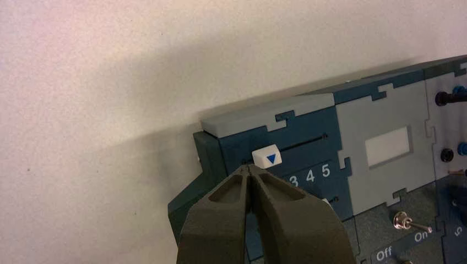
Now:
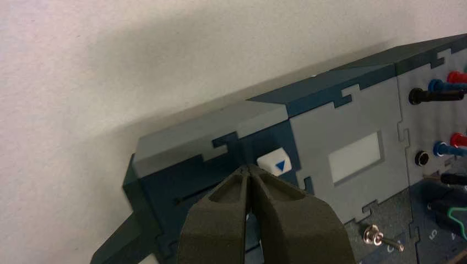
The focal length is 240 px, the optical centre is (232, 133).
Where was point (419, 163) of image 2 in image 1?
[445, 160]
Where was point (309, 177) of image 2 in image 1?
[348, 158]
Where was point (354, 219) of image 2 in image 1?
[385, 202]
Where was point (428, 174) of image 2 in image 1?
[453, 171]
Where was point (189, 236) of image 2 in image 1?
on the gripper
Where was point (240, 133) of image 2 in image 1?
[297, 112]
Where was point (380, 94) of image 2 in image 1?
[410, 93]
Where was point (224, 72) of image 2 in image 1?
[272, 73]
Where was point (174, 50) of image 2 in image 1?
[233, 51]
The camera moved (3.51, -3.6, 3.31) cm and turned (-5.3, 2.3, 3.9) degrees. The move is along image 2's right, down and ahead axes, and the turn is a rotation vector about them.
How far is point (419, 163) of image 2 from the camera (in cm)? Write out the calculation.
Match in image 1: (445, 160)
Lens distortion: small
Corrected for the turn = (445, 160) rotated by (5.3, -2.3, -3.9) degrees = (428, 124)
Shift in y = 124 - 163 = -39 px
Pixels from centre = 124 - 133 = -9 px
Depth = (focal length * move down - pixels from centre * move ahead) / shift = (240 * (-3.6) - (-9) * 3.31) / (-39) = (-864 - (-29.79)) / (-39) = -834.21 / (-39) = 21.4 cm
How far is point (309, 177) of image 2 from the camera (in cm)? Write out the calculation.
Match in image 1: (348, 158)
Lens distortion: small
Corrected for the turn = (348, 158) rotated by (5.3, -2.3, -3.9) degrees = (337, 128)
Shift in y = 128 - 177 = -49 px
Pixels from centre = 128 - 133 = -5 px
Depth = (focal length * move down - pixels from centre * move ahead) / shift = (240 * (-3.6) - (-5) * 3.31) / (-49) = (-864 - (-16.55)) / (-49) = -847.45 / (-49) = 17.3 cm
